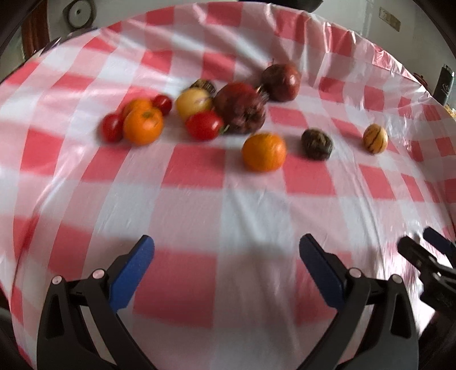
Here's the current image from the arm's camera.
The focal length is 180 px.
Which of the smaller tomato located at (x=111, y=126) or the red tomato located at (x=203, y=125) would a right-to-left scan of the image pass over first?
the red tomato
Would it be wrong to say the smaller tomato located at (x=111, y=126) is in the left half of the picture?
no
When the wrist drifts left in the image from above the speckled yellow-orange fruit located at (x=371, y=136), is it going toward or away from the red tomato located at (x=203, y=125)?
toward
With the camera held level facing south, which way from centre lies the speckled yellow-orange fruit located at (x=371, y=136), west or east?
west
